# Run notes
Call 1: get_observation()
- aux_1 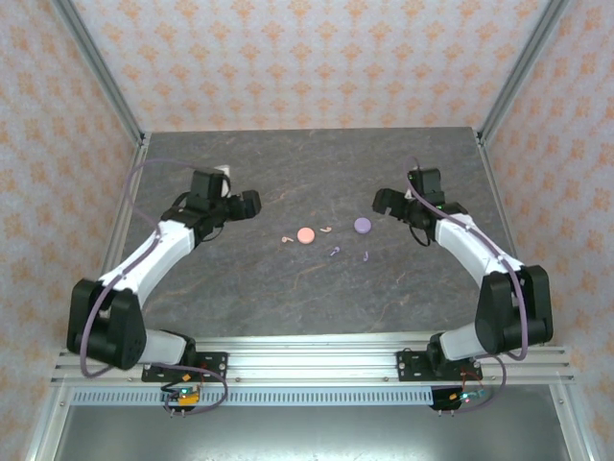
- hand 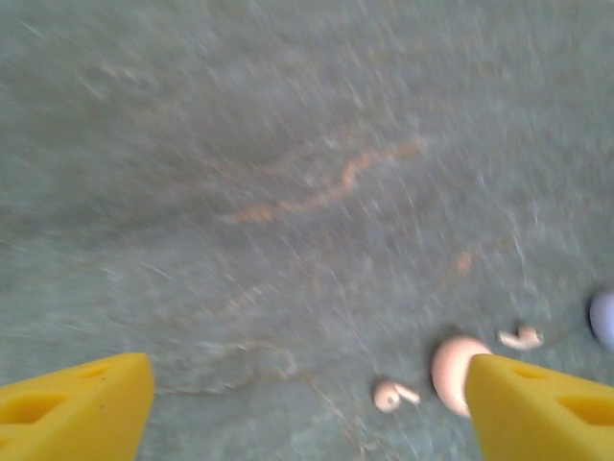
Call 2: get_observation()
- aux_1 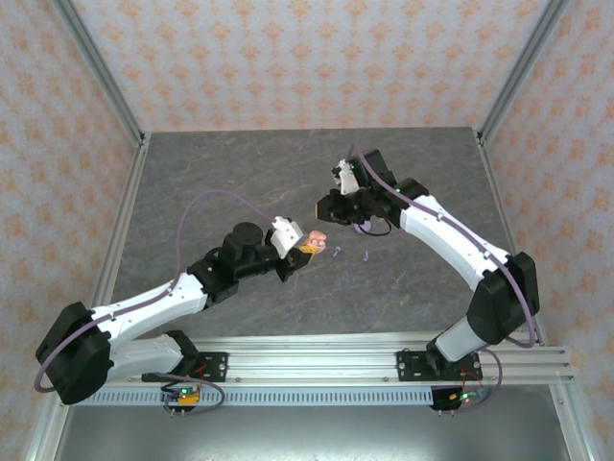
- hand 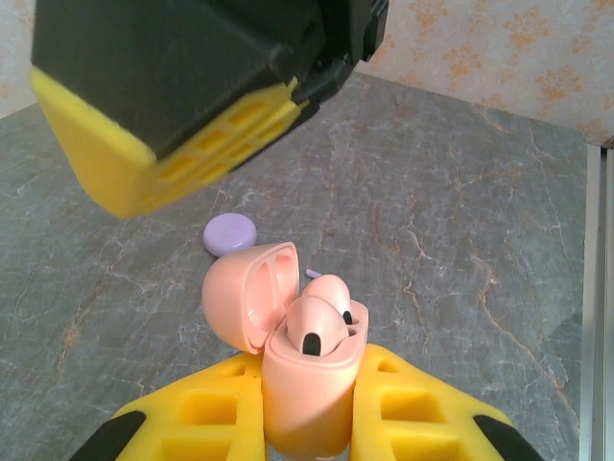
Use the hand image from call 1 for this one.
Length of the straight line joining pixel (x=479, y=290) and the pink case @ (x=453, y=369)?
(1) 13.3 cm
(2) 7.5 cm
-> (2)
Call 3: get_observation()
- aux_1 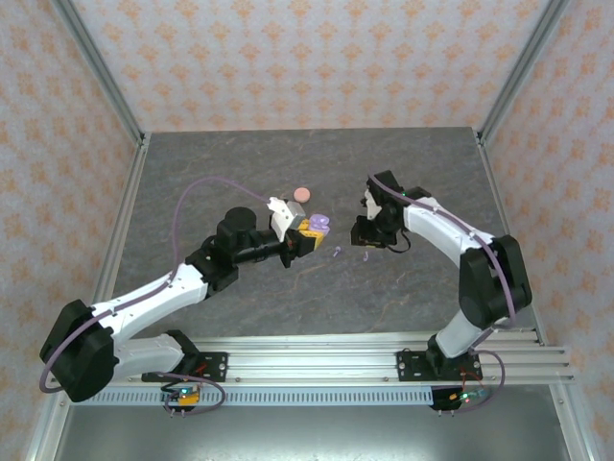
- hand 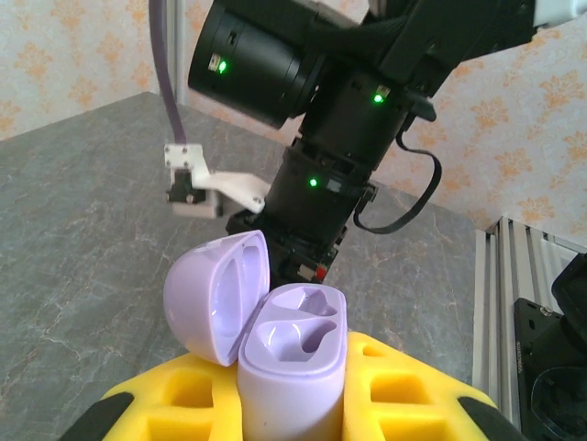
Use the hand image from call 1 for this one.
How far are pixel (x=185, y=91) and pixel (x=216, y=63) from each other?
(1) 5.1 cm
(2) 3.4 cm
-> (2)
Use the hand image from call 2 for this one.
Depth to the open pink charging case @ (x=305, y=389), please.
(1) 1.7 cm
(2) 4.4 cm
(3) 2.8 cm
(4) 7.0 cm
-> (4)
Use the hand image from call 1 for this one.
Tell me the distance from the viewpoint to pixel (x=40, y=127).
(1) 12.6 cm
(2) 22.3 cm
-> (2)
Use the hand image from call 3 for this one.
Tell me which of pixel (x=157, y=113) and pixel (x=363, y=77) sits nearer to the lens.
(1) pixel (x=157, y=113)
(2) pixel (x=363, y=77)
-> (2)
